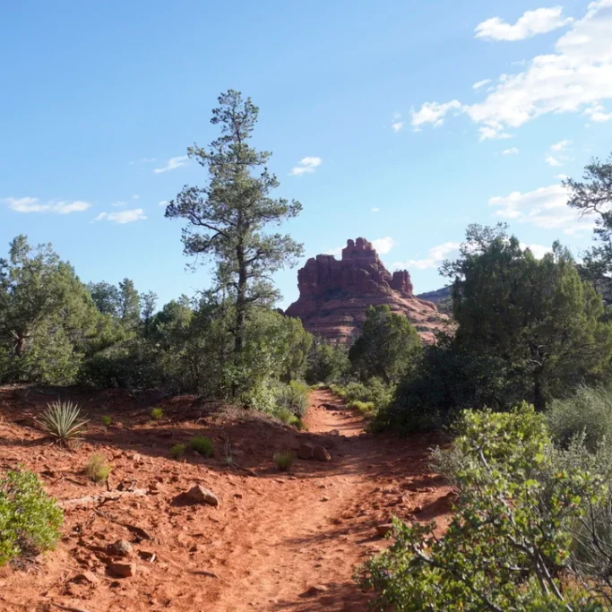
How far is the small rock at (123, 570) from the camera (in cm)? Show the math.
Edges: (106, 569), (136, 569)
Actual size ≈ 29.9 cm
Size in the image = 136 − 106 = 30 px
Focal length ≈ 570 px
Depth = focal length × actual size / size in the image = 570 × 29.9 / 30 = 568.1 cm
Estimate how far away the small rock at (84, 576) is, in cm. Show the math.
Edges: (73, 577), (98, 581)
Actual size ≈ 24.6 cm
Size in the image = √((98 − 73)² + (581 − 577)²) = 25 px
Depth = focal length × actual size / size in the image = 570 × 24.6 / 25 = 560.9 cm
